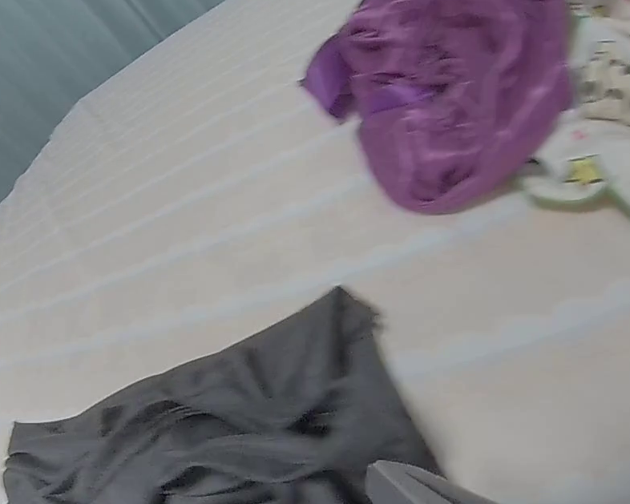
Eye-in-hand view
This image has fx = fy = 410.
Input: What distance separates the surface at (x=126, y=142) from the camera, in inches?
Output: About 25.7 in.
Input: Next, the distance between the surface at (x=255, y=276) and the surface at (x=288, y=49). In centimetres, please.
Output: About 40.5 cm.
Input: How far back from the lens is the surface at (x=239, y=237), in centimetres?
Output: About 34.2 cm.
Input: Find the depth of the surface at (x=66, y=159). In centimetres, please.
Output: About 80.2 cm.
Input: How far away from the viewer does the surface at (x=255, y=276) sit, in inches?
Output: About 12.0 in.
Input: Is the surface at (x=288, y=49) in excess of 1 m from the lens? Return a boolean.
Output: False
